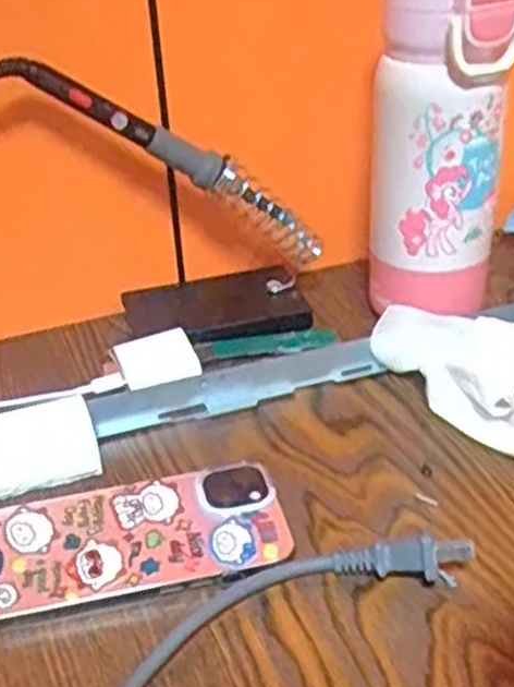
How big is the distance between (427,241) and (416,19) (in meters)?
0.116

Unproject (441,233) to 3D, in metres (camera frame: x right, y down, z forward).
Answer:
(0.102, -0.060, 0.492)

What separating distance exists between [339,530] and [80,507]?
0.125 m

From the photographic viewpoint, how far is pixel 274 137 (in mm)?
603

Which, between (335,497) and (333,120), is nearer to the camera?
(335,497)

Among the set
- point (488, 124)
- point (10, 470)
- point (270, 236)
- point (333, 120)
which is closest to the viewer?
point (10, 470)

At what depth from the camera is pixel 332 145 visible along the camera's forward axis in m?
0.627

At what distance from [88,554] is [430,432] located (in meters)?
0.189

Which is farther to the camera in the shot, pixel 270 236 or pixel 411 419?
pixel 270 236

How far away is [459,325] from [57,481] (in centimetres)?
23.3

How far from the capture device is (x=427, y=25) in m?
0.435

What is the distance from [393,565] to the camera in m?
0.360

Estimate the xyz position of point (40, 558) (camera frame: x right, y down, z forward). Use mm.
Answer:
(-98, 97, 377)

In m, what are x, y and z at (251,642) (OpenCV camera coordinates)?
(-0.002, 0.124, 0.349)

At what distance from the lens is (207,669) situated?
0.339 m

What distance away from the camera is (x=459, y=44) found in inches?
17.08

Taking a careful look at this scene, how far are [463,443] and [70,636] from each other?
22.2 cm

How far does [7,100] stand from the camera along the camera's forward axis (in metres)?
0.467

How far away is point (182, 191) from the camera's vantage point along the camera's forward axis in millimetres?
537

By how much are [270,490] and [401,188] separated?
0.186m

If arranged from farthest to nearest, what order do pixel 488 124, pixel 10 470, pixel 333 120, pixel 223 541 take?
pixel 333 120 > pixel 488 124 > pixel 10 470 > pixel 223 541

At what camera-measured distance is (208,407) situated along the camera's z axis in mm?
478
